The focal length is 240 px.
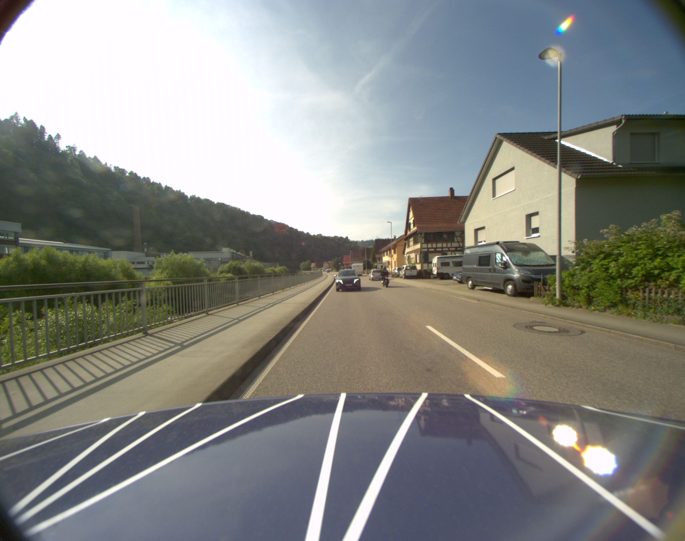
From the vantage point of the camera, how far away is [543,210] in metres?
11.6

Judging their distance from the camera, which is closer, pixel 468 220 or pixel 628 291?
pixel 628 291

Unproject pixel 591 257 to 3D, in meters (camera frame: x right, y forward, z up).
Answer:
(6.88, 6.69, 0.44)

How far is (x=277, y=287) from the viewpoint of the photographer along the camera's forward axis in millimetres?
15824

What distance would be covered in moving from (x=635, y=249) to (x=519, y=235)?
7732mm

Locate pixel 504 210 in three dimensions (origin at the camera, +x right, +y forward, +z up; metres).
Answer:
(9.58, 14.37, 3.72)

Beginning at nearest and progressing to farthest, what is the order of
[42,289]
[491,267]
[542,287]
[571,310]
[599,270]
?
[599,270]
[571,310]
[542,287]
[491,267]
[42,289]

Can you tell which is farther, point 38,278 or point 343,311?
point 38,278

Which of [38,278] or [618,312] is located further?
[38,278]

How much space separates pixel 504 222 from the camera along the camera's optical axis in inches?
568

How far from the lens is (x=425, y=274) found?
29722 millimetres

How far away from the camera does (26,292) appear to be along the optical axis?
23.6m

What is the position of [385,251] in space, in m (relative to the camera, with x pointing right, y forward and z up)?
(9.57, 54.75, 4.84)

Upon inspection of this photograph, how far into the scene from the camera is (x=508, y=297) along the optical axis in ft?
34.0

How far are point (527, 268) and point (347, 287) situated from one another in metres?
10.4

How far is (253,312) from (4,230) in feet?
210

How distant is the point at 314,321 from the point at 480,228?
48.1ft

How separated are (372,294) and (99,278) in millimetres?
35700

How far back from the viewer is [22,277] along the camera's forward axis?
25.3 metres

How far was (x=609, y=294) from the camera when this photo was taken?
6.40 metres

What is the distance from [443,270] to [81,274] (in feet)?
142

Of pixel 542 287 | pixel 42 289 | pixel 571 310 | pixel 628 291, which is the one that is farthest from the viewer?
pixel 42 289

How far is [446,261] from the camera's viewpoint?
2639 cm
